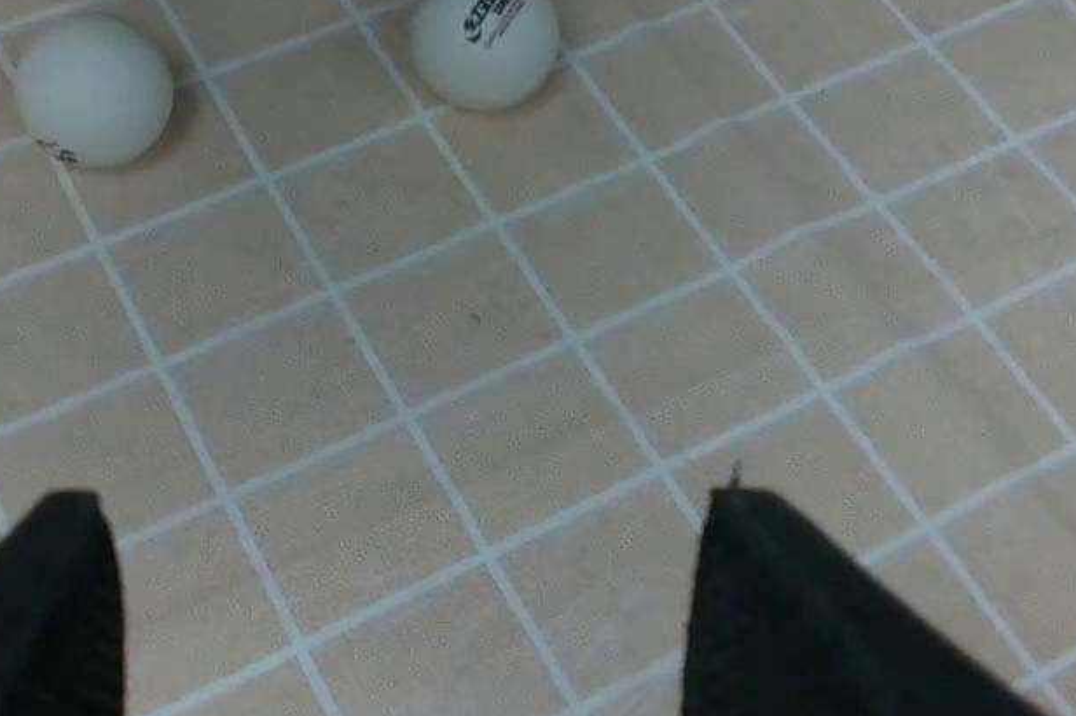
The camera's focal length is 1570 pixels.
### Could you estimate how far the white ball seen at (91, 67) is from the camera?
39.1 cm.

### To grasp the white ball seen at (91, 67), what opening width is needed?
3.9 cm.

